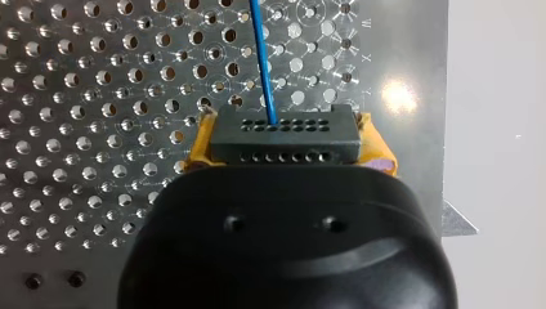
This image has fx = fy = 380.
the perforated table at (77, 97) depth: 9.6 inches.
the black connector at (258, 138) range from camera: 4.8 inches.
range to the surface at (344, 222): 3.1 inches.
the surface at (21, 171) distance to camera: 10.0 inches.
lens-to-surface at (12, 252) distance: 10.5 inches.
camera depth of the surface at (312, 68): 9.4 inches.
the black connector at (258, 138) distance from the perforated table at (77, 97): 6.8 inches.
